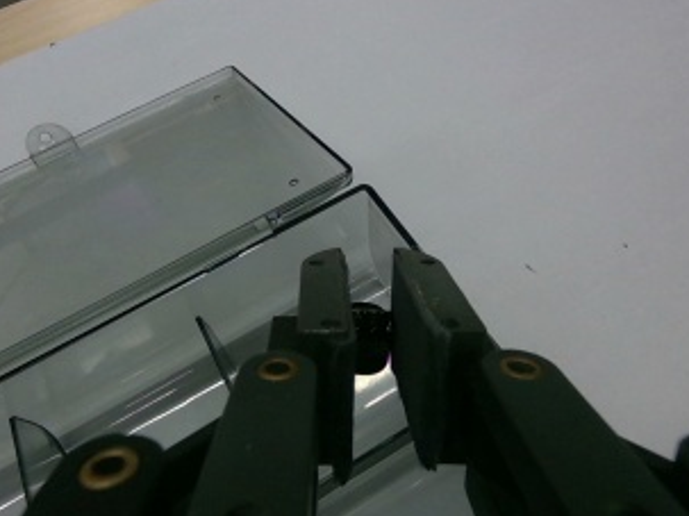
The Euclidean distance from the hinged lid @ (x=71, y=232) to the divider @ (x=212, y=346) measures 0.10 m.
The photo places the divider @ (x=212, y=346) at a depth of 0.15 m.
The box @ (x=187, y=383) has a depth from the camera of 0.16 m.
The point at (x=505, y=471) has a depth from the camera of 0.06 m.
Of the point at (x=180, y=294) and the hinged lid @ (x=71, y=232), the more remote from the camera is the hinged lid @ (x=71, y=232).
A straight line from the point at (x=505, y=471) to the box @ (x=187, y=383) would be 0.13 m long.
